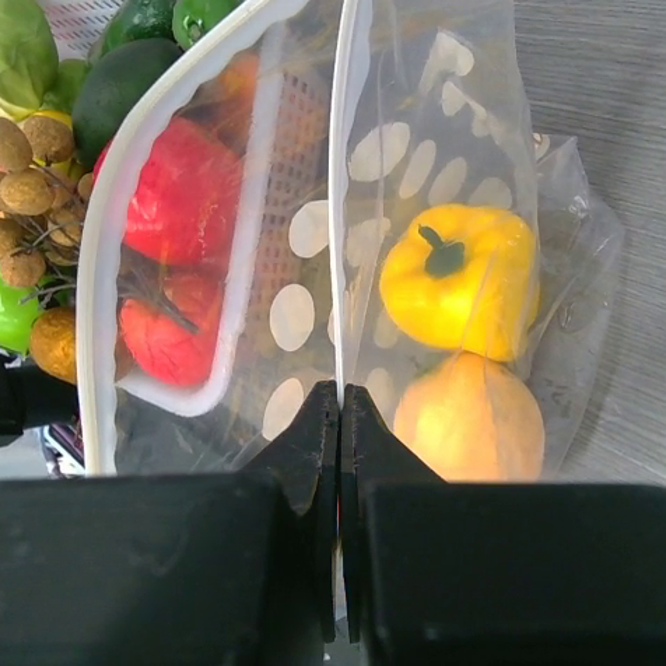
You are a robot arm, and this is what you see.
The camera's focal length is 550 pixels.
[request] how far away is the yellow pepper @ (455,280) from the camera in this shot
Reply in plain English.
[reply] The yellow pepper @ (455,280) sits 257 mm from the camera.
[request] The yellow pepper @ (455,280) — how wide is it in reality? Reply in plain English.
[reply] Edge to edge, the yellow pepper @ (455,280) spans 78 mm.
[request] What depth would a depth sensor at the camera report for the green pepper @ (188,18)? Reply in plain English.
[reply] Relative to the camera, the green pepper @ (188,18) sits at a depth of 224 mm.
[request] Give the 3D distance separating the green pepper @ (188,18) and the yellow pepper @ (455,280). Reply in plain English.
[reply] A string stretched from the green pepper @ (188,18) to the yellow pepper @ (455,280) would measure 160 mm.
